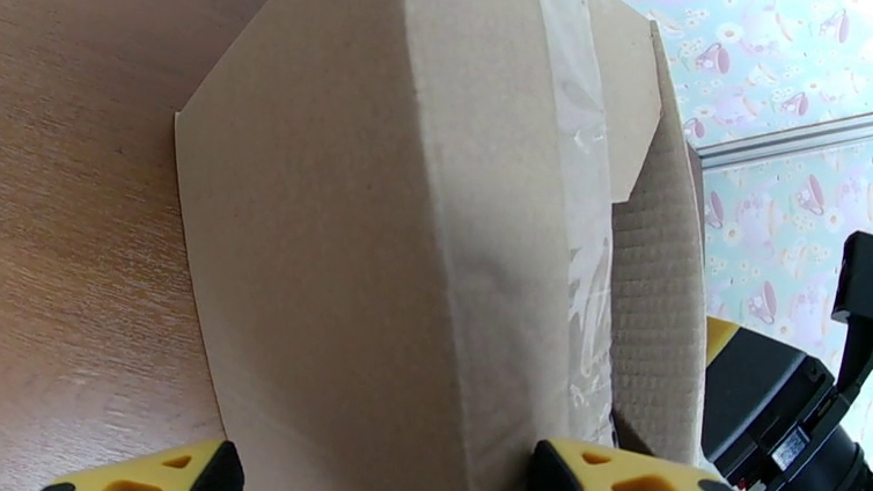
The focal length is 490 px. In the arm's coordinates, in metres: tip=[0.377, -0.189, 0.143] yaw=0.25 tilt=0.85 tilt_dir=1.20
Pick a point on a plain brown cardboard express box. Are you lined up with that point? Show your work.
Plain brown cardboard express box: at (366, 145)
Spot straight below the gripper: (401, 457)
Offset right in the picture ~ -0.011 m
Offset up in the picture ~ 0.062 m
Picture right, in the arm's axes = (cos(yaw), sin(yaw)) = (cos(0.25), sin(0.25)) = (0.969, 0.247)
Picture up, in the arm's axes = (-sin(yaw), cos(yaw)) = (-0.247, 0.969)
Move = offset right * picture right + offset up * picture up = -0.011 * (0.969, 0.247) + 0.062 * (-0.247, 0.969) = (-0.026, 0.057) m
New position = tip + move = (0.377, -0.189) + (-0.026, 0.057) = (0.351, -0.132) m
Length of the move = sqrt((-0.026)**2 + 0.057**2) = 0.063 m
Lined up (within 0.02 m)? 0.063 >= 0.02, so no
